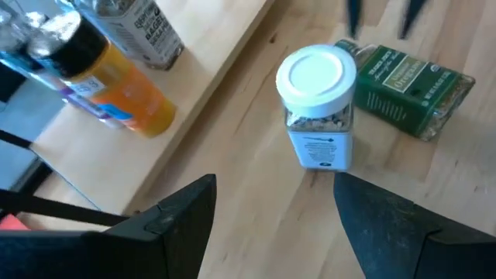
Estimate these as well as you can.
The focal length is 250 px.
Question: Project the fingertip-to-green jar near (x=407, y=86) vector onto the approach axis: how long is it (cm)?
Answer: 9.4

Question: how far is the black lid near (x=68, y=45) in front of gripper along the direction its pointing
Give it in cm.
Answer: 7.4

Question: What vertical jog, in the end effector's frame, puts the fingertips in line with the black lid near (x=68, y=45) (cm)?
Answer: up by 5.9

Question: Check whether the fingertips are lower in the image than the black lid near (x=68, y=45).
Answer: yes

